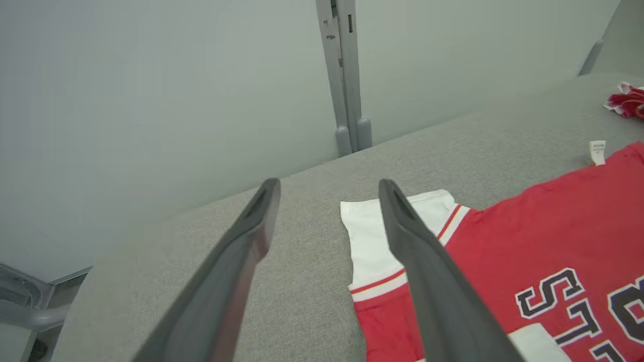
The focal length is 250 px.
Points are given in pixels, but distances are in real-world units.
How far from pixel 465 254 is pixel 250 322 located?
9.23 inches

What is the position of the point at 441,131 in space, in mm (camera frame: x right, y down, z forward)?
(204, -70, 413)

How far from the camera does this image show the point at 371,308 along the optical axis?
0.232 m

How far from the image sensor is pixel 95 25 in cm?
37.8

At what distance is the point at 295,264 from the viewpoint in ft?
0.926

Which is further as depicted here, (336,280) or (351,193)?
(351,193)

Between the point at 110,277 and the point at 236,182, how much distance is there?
37.2 cm

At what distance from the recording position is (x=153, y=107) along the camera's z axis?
0.489 m

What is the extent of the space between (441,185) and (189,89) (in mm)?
496

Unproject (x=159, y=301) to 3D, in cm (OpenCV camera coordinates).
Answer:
(-19.5, 15.4, 28.5)

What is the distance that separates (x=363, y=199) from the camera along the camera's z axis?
0.330m

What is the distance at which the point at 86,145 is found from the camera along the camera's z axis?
48.9 cm

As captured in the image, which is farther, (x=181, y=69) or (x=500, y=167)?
(x=181, y=69)

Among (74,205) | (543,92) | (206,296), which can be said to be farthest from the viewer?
(74,205)

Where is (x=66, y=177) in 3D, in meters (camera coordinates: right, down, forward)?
(-0.567, 0.010, 0.515)

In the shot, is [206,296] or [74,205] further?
[74,205]

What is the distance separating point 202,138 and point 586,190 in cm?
66.9

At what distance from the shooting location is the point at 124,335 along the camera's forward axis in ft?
0.873

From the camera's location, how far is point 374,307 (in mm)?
232

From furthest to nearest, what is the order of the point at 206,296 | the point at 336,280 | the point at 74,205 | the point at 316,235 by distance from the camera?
the point at 74,205
the point at 316,235
the point at 336,280
the point at 206,296

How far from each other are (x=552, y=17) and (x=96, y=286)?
1209mm

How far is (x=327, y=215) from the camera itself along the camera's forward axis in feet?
1.060

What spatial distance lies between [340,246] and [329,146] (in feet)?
1.483
